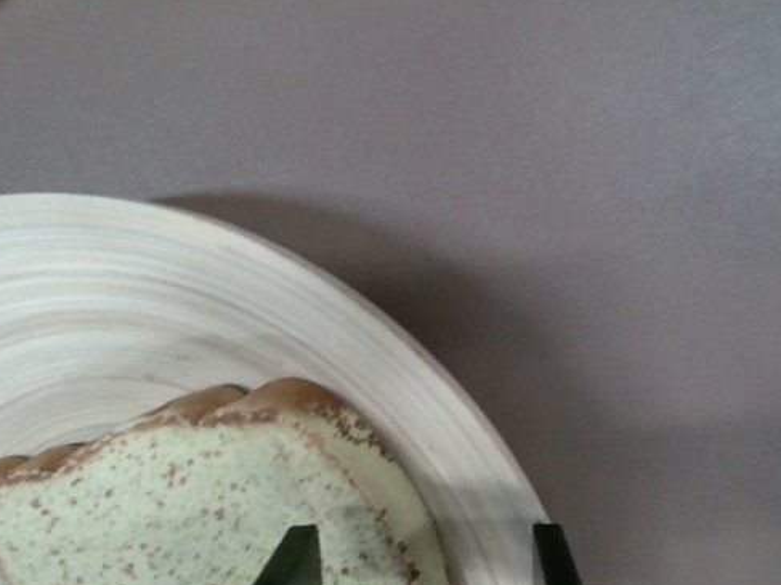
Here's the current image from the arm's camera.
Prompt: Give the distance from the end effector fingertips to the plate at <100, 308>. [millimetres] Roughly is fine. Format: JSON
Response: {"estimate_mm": 117}

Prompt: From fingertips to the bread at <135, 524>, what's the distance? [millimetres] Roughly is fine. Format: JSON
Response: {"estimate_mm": 88}

